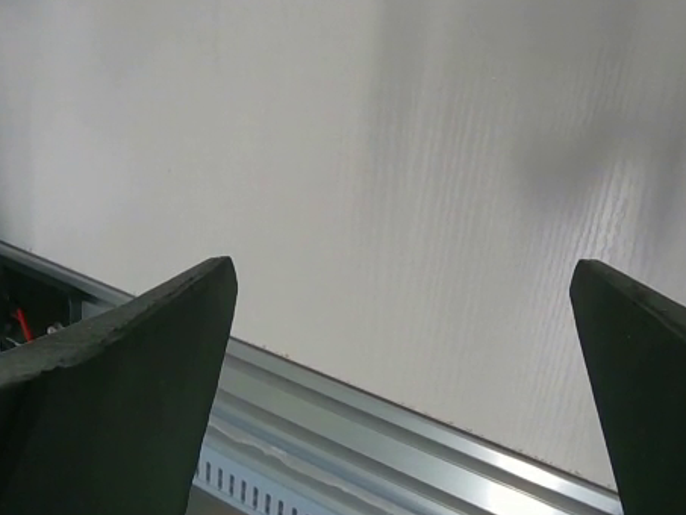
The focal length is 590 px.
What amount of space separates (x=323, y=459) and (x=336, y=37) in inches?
10.51

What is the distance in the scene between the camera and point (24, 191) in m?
0.515

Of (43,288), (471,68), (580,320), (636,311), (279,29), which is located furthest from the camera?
(43,288)

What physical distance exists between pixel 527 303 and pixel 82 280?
35.6 centimetres

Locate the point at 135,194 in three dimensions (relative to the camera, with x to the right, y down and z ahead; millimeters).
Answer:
(-151, -47, 445)

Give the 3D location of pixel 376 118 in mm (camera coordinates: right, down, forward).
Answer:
(18, -79, 330)

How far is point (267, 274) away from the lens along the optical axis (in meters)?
0.395

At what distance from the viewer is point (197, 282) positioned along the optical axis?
12.2cm

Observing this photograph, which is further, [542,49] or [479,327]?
[479,327]

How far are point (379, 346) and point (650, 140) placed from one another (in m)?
0.190

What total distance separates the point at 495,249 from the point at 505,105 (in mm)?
75

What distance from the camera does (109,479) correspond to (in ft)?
0.305

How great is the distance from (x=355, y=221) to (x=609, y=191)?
144 millimetres

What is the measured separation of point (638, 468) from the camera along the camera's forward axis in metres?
0.110

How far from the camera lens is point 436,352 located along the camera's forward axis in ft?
1.119

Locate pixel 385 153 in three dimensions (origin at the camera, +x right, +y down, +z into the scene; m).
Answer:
(0.024, -0.059, 0.331)

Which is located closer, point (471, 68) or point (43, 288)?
point (471, 68)

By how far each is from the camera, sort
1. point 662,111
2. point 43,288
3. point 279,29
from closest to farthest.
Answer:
1. point 662,111
2. point 279,29
3. point 43,288

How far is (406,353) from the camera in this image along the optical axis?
0.352 m

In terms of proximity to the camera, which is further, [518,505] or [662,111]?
[518,505]

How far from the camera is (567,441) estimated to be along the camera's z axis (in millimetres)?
311

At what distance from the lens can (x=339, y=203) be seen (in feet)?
1.163

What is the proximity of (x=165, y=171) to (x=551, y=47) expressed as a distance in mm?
273
